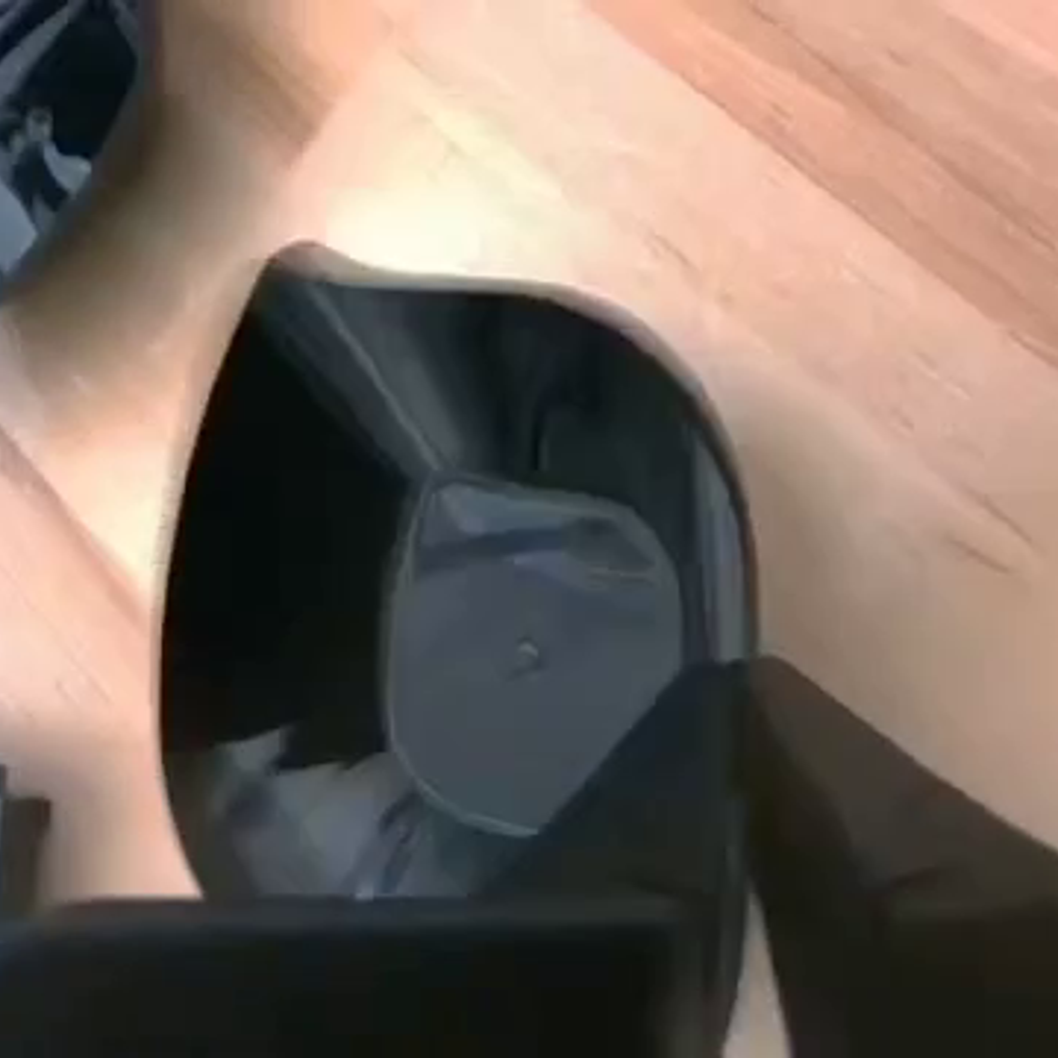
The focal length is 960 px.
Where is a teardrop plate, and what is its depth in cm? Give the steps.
Location: (454, 662)
Endpoints: (171, 571), (750, 571)
Size in pixels = 750 − 171 = 579 px
Real size ≈ 8.0 cm
Depth = focal length × real size / size in pixels = 960 × 8.0 / 579 = 13.3 cm
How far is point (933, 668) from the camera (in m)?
0.121
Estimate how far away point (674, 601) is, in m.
0.124
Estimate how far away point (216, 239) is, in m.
0.157
